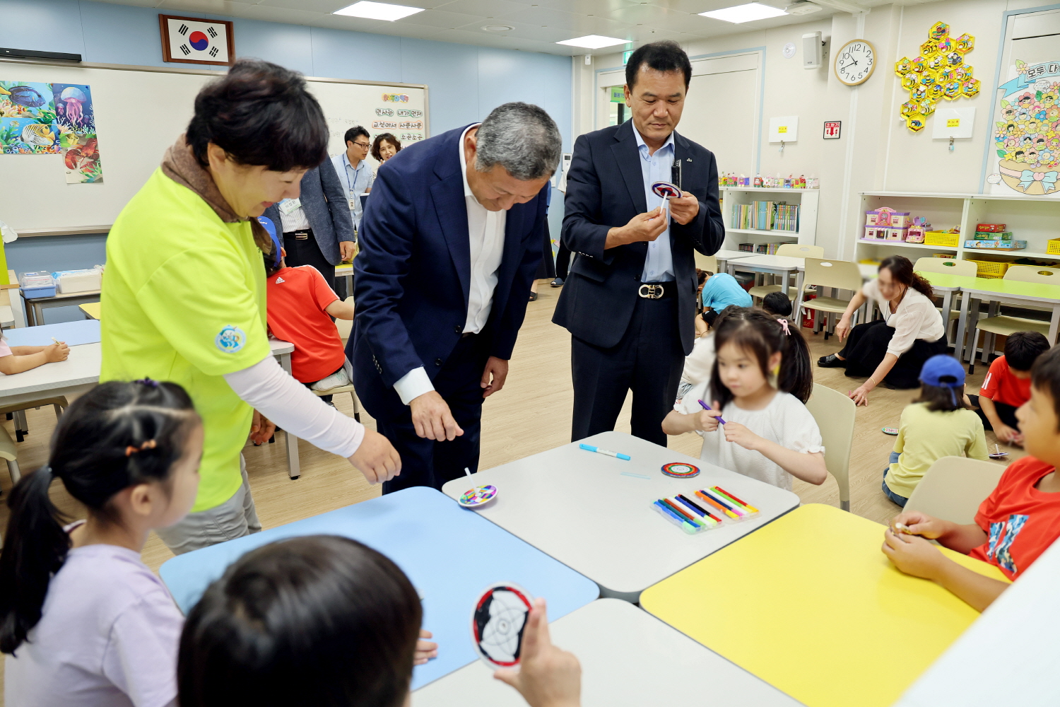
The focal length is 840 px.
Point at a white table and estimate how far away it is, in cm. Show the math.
Location: (614, 509)
Edge pixels: (442, 490), (795, 505)
Size in the image = √((795 - 442)² + (505 - 490)²) = 353 px
Real size ≈ 77.8 cm
Depth = focal length × real size / size in the image = 840 × 77.8 / 353 = 185.1 cm
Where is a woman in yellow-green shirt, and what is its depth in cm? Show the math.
Location: (222, 288)
Edge pixels: (218, 80), (227, 539)
Size in the image = √((227 - 218)² + (539 - 80)²) = 459 px
Real size ≈ 82.0 cm
Depth = focal length × real size / size in the image = 840 × 82.0 / 459 = 150.1 cm
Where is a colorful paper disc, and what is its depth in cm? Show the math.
Location: (500, 623)
Edge pixels: (493, 667), (508, 582)
Size in the image = √((508 - 493)² + (667 - 582)²) = 86 px
Real size ≈ 9.9 cm
Depth = focal length × real size / size in the image = 840 × 9.9 / 86 = 96.7 cm
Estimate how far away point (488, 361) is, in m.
2.369
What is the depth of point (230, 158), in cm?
146.8
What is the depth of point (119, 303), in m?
1.518
